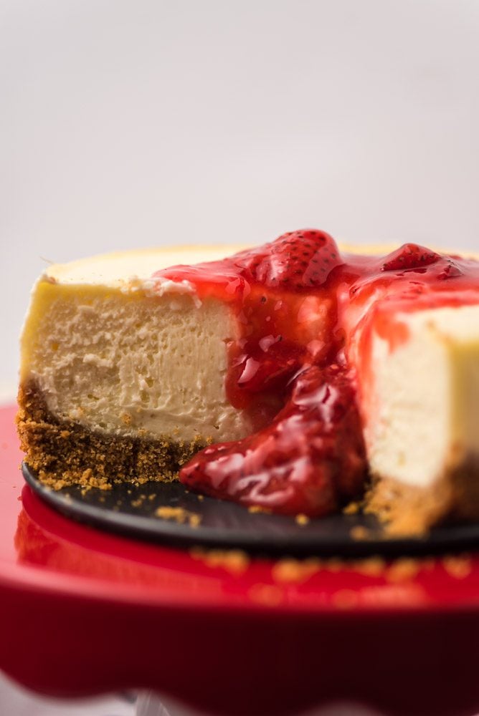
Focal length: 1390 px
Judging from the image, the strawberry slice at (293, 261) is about 0.028 metres long.
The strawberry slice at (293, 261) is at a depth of 0.383 metres.
